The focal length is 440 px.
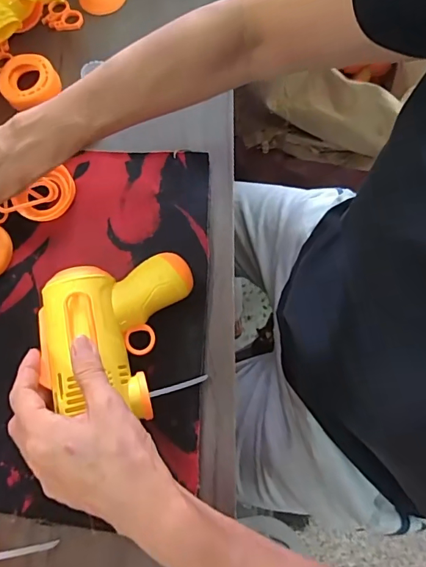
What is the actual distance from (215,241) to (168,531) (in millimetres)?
225

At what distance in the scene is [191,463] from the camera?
14.33 inches

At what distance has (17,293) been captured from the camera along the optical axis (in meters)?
0.391

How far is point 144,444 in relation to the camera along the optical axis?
28.1 centimetres

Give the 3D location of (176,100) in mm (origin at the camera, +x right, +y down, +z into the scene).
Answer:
(-31, -154, 339)

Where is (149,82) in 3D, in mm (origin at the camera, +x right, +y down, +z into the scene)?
(-50, -161, 321)

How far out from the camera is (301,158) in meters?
0.732

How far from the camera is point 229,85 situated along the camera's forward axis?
0.346m

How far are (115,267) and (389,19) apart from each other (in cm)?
28.4

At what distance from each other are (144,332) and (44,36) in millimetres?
355

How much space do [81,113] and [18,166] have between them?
0.222ft

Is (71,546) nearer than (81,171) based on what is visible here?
Yes

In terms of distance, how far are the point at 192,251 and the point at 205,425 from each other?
145 mm

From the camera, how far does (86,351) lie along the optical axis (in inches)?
12.42

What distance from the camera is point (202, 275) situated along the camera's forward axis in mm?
395

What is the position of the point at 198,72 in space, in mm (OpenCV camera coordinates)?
(-13, -170, 325)

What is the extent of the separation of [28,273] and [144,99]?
189 mm

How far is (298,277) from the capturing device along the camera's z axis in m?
0.451

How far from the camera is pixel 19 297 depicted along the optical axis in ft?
1.282
